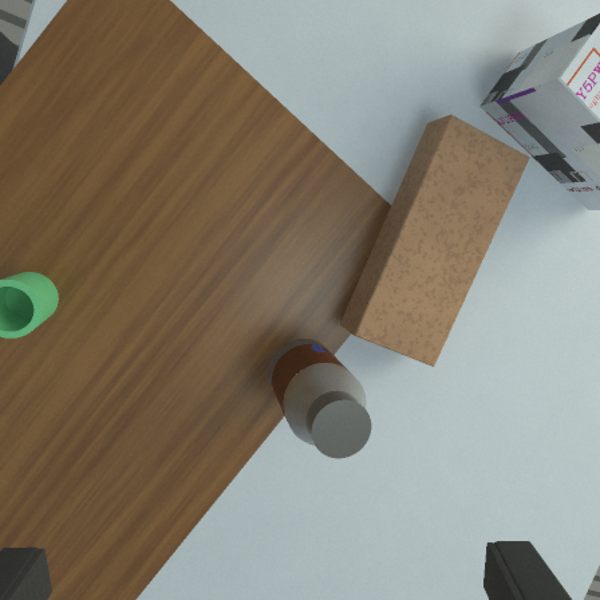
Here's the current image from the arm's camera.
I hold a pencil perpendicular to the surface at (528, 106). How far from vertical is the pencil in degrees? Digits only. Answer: 90
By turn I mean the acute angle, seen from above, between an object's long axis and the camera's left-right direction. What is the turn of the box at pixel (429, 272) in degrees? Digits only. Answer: 67
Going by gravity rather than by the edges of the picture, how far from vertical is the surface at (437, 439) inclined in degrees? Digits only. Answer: 90
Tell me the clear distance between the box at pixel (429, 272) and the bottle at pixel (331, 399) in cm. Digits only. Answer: 1.7
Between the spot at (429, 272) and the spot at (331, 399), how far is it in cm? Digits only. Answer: 10.8
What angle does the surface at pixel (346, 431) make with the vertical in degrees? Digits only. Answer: 90
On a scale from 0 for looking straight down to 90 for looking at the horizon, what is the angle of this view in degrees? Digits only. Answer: 15
